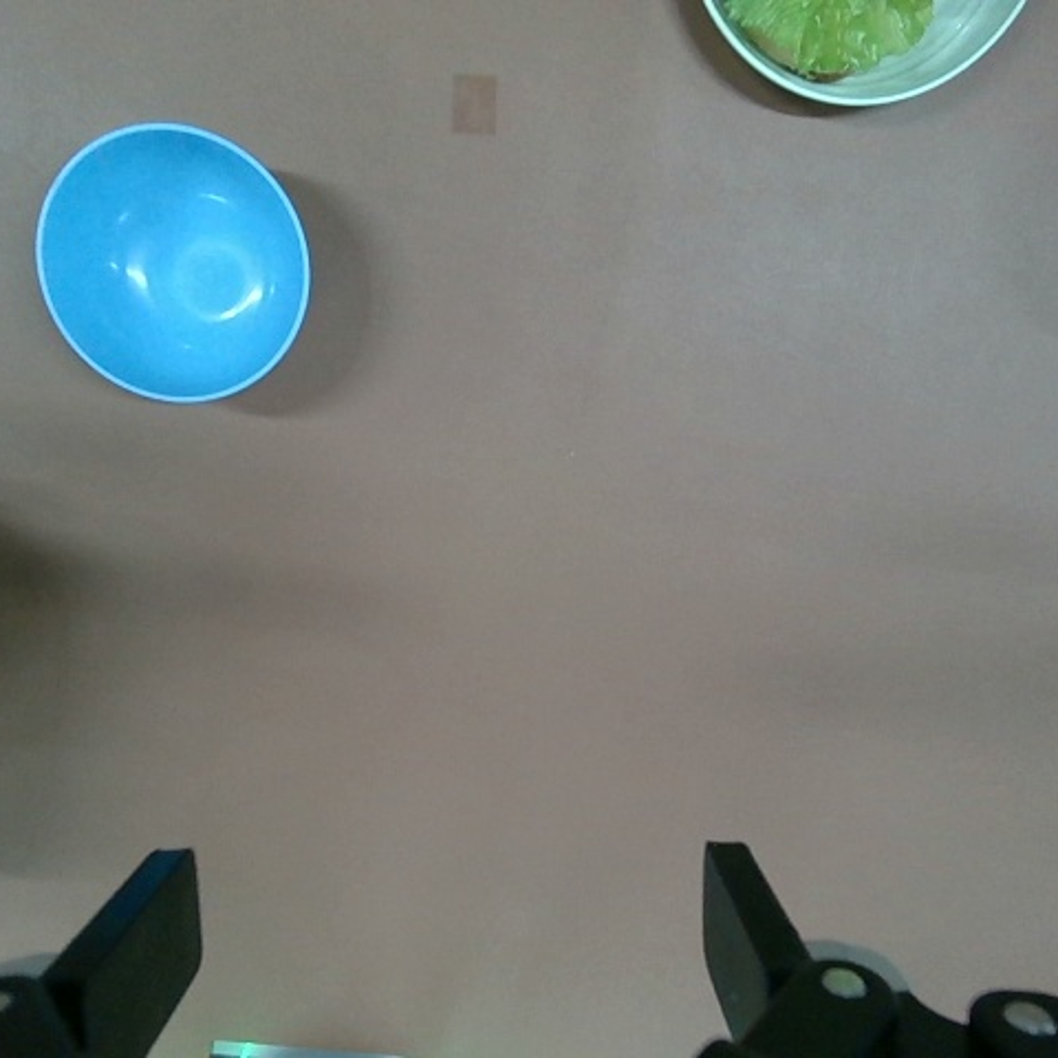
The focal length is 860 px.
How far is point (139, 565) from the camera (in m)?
0.518
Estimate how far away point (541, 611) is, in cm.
53.9
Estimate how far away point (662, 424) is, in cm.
51.4
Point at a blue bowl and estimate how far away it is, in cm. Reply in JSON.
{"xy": [173, 243], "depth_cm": 46.1}
